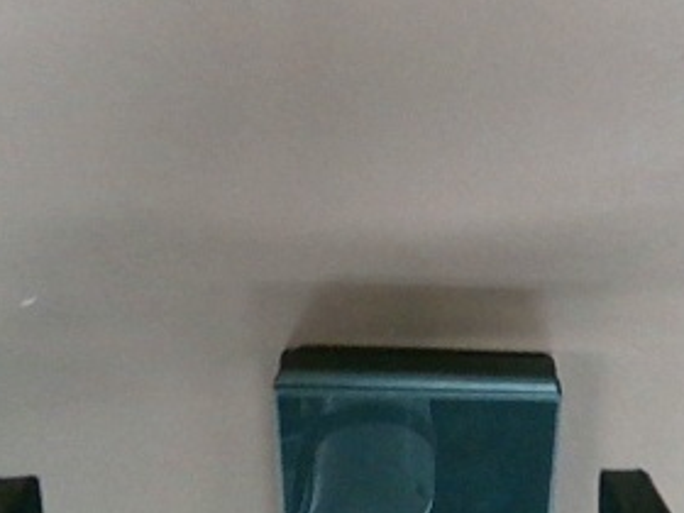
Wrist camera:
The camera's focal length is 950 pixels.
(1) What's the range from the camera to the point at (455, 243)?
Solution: about 23.1 cm
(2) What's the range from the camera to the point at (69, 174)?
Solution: about 23.2 cm
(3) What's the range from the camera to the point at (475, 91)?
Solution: about 21.2 cm
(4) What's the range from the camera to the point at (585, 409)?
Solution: about 25.1 cm
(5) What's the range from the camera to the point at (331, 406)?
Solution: about 23.3 cm
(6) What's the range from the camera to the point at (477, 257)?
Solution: about 23.2 cm
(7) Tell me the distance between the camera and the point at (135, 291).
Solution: about 24.6 cm
